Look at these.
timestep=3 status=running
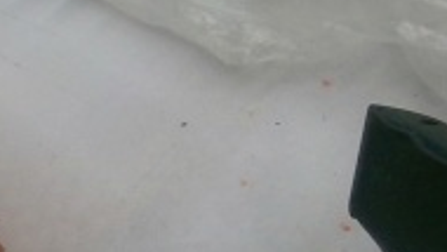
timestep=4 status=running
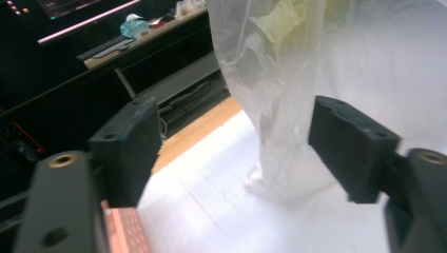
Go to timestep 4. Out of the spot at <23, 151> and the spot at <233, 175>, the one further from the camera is the spot at <23, 151>.
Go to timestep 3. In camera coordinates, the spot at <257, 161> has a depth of 21 cm.
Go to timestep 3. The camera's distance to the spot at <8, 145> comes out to 24 cm.
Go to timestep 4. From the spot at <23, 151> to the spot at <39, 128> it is 17 cm.
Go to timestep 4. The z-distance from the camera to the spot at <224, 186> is 30 cm.
